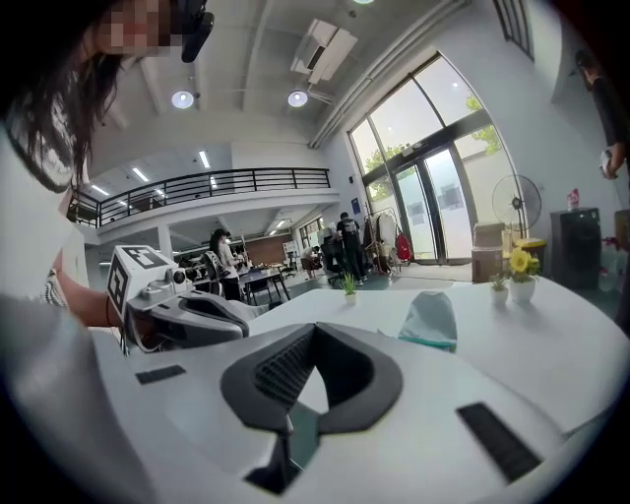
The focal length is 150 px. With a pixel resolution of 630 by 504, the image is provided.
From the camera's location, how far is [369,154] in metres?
3.642

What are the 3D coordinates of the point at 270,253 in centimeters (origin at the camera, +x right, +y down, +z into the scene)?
(-186.0, 22.0, 591.4)

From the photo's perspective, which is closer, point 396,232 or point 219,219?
point 396,232

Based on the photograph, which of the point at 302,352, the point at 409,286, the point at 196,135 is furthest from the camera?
the point at 196,135

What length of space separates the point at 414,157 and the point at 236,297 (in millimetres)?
4417

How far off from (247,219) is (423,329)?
5087mm

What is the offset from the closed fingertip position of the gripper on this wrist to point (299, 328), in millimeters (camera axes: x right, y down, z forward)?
(-4, 3, -11)

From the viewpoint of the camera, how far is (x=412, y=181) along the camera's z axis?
2.929 m

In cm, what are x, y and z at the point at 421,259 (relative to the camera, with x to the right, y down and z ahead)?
(252.9, 26.9, 309.3)

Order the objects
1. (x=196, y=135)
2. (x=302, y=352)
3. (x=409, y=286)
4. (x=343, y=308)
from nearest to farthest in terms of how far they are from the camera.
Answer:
(x=302, y=352), (x=343, y=308), (x=409, y=286), (x=196, y=135)

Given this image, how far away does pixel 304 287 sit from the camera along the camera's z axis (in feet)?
12.680

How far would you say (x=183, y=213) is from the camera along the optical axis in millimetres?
3045

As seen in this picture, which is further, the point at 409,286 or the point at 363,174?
the point at 363,174

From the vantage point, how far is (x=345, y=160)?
4111 mm

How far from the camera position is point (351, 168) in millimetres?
3976

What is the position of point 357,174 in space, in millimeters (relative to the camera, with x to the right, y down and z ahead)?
(1228, -2141, 3982)

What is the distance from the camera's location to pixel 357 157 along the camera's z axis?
13.064 feet

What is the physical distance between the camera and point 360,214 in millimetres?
4085

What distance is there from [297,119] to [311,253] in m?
4.809

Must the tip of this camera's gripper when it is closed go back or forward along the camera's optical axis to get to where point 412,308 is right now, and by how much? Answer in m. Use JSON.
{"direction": "forward", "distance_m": 0.267}

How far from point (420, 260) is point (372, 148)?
3.234 m

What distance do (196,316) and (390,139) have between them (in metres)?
4.504

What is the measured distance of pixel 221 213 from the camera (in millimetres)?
3476

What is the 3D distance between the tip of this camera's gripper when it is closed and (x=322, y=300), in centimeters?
66.2

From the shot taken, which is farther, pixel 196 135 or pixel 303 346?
pixel 196 135

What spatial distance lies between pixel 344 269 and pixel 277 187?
3.077m

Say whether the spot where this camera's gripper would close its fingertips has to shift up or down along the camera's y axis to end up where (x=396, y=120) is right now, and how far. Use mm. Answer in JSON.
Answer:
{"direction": "up", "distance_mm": 3163}
